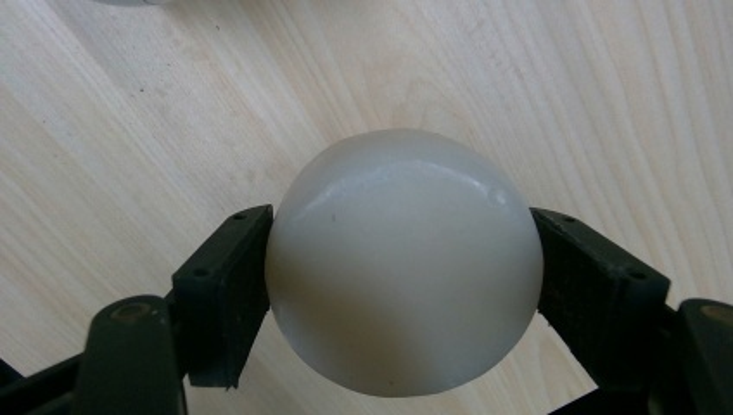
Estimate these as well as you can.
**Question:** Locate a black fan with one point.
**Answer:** I don't see a black fan.

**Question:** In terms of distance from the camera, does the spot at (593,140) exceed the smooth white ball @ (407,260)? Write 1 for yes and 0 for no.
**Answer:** 1

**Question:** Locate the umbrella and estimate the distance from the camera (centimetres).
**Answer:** I can't tell, because I don't see any umbrella.

